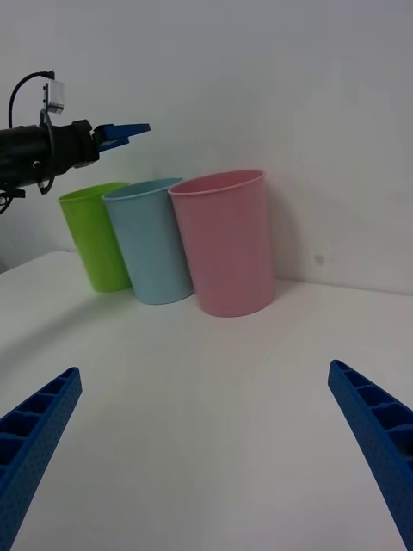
**What's the z-distance of point x=395, y=348 from the camera?
(A) 40.5 cm
(B) 25.5 cm
(C) 64.4 cm**
A

**Which has the larger distance to the camera, point x=55, y=267 or point x=365, y=326?
(A) point x=55, y=267
(B) point x=365, y=326**
A

**How much distance lies between point x=317, y=195 and point x=357, y=523, point to point?
(A) 20.6 cm
(B) 10.1 cm
(C) 85.8 cm
(D) 42.0 cm**
D

